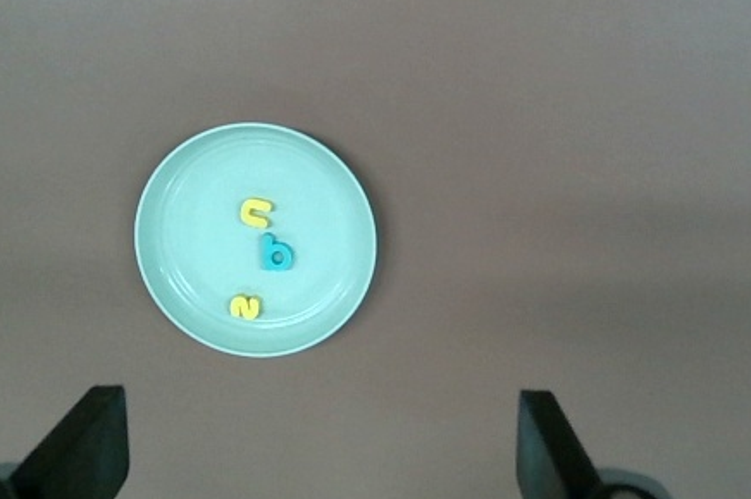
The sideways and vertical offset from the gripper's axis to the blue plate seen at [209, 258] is 12.5 cm to the left and 6.9 cm down.
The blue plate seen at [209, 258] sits 42.6 cm from the gripper's fingertips.
